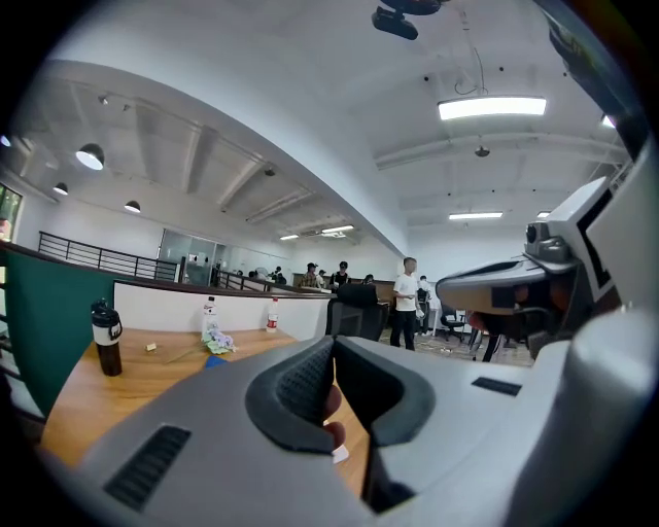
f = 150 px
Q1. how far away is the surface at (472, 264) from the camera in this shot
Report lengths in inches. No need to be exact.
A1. 127 in

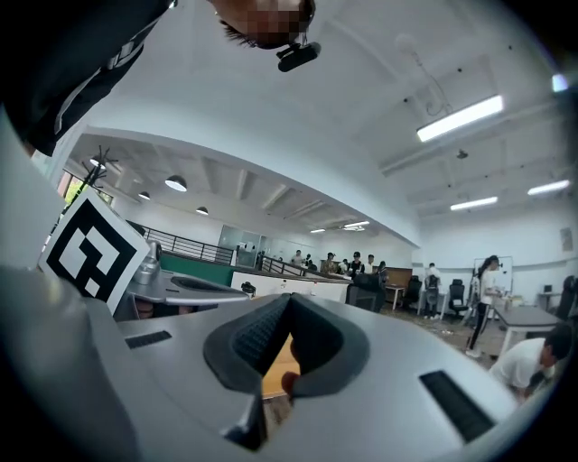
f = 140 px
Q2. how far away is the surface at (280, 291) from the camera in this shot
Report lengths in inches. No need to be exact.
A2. 48 in

